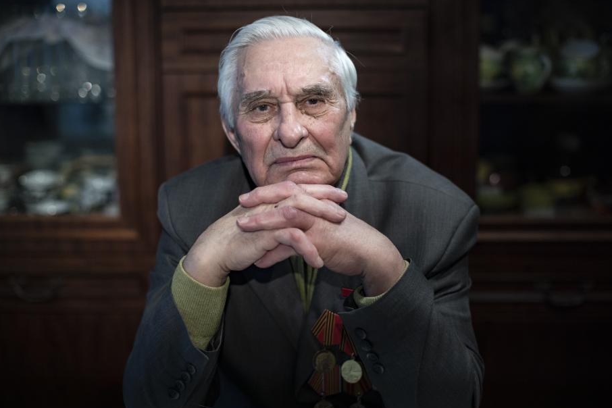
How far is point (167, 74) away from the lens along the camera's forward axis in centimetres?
215

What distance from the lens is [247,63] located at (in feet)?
4.51

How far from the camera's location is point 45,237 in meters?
2.23

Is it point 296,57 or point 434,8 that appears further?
point 434,8

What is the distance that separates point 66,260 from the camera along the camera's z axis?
7.34ft

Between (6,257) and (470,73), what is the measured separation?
1669mm

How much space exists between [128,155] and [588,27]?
1.67 metres

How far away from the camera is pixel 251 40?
4.55 ft

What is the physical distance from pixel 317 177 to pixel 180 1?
103 cm

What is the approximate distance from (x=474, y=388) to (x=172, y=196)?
2.59 ft

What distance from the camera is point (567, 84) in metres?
2.29

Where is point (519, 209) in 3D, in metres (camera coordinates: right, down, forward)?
(0.76, 0.02, 2.34)

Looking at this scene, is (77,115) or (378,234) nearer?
(378,234)

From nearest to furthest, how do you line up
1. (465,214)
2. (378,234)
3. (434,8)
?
(378,234)
(465,214)
(434,8)

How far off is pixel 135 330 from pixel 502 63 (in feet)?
5.18

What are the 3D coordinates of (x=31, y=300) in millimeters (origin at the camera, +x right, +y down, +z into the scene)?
(-939, 332, 2249)

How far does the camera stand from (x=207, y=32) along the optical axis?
6.95 ft

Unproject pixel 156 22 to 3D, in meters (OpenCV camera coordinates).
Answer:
(-0.49, -0.59, 2.14)

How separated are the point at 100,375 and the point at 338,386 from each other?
121 cm

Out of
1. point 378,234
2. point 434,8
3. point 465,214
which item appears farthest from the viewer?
point 434,8

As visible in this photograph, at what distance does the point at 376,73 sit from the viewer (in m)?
2.11

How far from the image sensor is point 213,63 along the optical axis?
83.6 inches

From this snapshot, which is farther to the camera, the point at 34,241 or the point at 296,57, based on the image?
the point at 34,241
